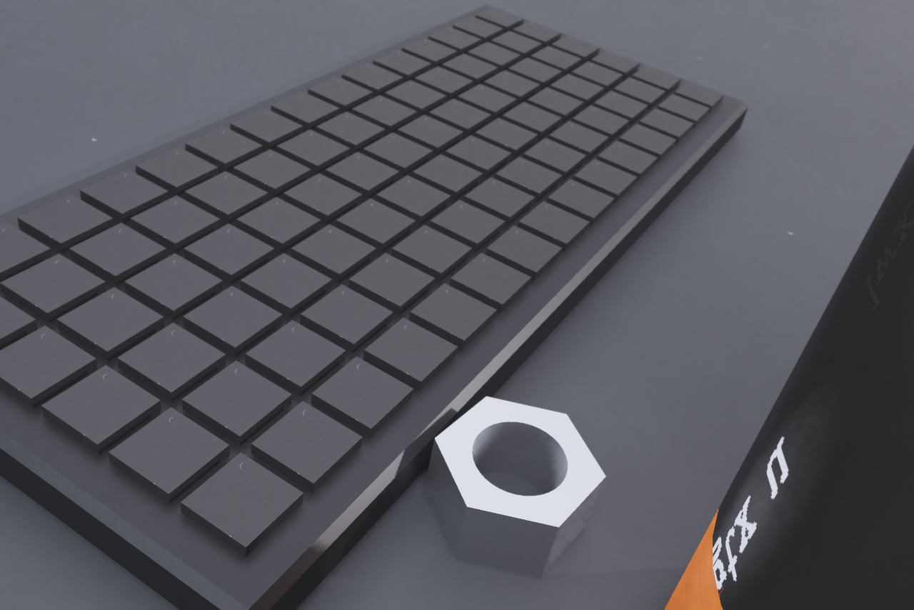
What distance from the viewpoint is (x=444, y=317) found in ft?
0.717

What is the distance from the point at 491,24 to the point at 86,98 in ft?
0.553

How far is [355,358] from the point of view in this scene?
202 mm

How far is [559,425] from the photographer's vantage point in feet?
0.641

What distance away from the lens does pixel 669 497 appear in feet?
0.679

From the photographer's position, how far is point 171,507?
0.166 m

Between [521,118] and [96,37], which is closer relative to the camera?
[521,118]

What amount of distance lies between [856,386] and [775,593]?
0.034 meters

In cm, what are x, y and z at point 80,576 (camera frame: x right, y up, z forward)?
(-7.2, -5.2, 16.7)

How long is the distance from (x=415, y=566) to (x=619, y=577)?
0.143 feet

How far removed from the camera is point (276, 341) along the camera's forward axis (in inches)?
7.96

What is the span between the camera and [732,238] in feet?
1.001

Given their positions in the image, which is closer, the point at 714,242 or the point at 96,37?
the point at 714,242

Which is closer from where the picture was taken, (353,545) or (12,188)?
(353,545)

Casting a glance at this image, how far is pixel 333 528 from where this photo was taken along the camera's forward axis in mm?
169

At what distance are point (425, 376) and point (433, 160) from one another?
10.0 cm

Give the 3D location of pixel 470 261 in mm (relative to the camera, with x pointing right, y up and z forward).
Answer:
(4, 12, 245)
